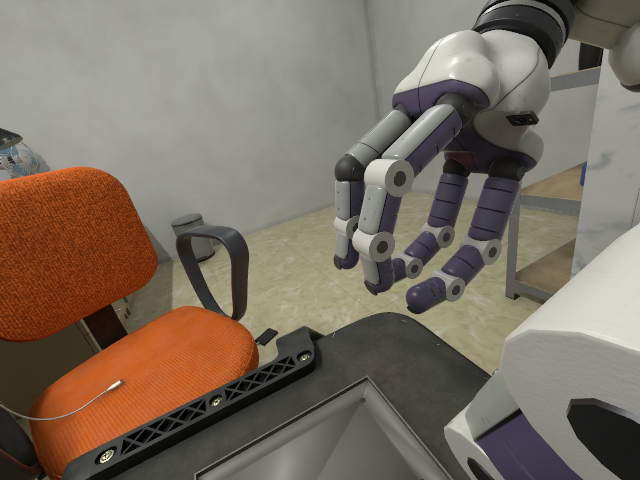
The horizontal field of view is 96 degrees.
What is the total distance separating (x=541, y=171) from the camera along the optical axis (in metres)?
1.908

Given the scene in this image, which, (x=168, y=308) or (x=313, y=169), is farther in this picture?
(x=313, y=169)

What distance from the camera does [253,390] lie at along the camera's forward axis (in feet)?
1.345

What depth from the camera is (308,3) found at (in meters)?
2.536

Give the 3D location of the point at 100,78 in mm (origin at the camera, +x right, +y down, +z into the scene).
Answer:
(-1581, -1163, 2064)

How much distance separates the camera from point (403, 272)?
0.328 m

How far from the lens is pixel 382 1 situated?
2591 mm

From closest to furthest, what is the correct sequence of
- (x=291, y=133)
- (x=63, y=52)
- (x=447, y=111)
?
1. (x=447, y=111)
2. (x=63, y=52)
3. (x=291, y=133)

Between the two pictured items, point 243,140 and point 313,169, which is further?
point 313,169

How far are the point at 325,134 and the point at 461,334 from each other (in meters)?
2.360

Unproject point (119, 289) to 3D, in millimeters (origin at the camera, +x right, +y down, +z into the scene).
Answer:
(-548, 135, 784)

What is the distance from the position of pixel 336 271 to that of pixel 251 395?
1.392 meters

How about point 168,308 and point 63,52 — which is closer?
point 168,308

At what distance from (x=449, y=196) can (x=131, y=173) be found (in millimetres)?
2610

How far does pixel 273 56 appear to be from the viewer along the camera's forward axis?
8.276 ft

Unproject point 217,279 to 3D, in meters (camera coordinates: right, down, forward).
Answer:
(-0.723, 0.279, 2.022)

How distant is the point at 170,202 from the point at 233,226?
22.50 inches

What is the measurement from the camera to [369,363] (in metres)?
0.437

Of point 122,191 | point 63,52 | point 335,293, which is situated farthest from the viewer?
point 63,52

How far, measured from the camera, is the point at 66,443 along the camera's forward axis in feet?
1.687

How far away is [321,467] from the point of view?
0.317 m

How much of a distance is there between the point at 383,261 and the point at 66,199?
81.4 cm

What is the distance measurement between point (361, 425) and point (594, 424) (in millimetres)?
383
